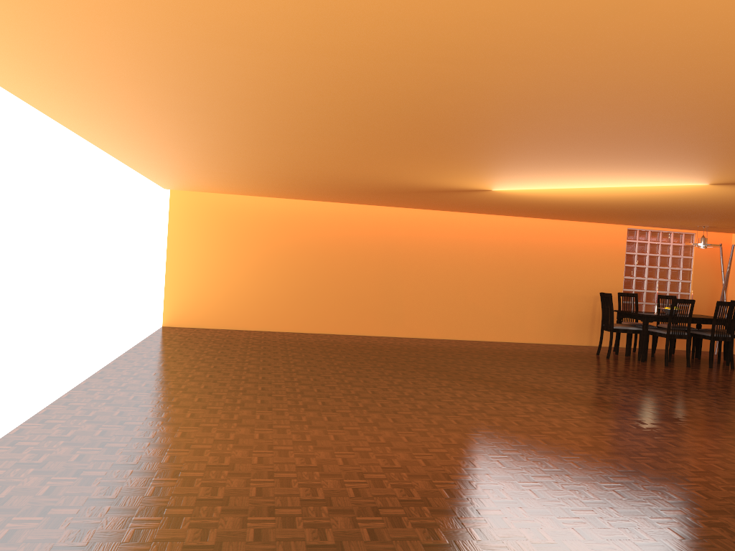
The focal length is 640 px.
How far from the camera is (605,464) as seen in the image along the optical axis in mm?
3430

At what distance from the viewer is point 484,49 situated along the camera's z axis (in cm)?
203

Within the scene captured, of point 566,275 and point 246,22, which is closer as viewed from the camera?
point 246,22

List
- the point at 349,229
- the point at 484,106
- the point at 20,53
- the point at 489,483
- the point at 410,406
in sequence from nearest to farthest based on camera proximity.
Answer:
the point at 20,53 < the point at 484,106 < the point at 489,483 < the point at 410,406 < the point at 349,229

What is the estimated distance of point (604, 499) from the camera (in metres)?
2.89

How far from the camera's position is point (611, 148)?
11.5ft

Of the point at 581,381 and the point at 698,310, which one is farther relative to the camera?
the point at 698,310

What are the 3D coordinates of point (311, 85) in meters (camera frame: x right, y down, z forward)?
(-0.23, -0.78, 2.60)

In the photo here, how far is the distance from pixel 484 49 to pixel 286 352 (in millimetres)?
4996

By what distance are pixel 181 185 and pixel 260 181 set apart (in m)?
1.40

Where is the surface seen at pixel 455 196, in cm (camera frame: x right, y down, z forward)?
(89, -80, 646)

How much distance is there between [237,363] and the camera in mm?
5811

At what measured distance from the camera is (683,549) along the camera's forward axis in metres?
2.41

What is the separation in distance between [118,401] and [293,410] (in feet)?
3.71

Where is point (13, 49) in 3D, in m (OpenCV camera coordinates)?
(-1.31, -0.84, 2.36)

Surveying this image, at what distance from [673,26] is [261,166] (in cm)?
375

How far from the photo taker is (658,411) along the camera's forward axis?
4.89 m

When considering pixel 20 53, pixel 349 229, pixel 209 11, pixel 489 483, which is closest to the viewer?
pixel 209 11

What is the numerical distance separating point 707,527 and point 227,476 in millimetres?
2059

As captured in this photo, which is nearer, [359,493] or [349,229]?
[359,493]

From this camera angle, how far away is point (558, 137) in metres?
3.29

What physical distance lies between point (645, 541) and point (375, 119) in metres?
2.19

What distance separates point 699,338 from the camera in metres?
8.31
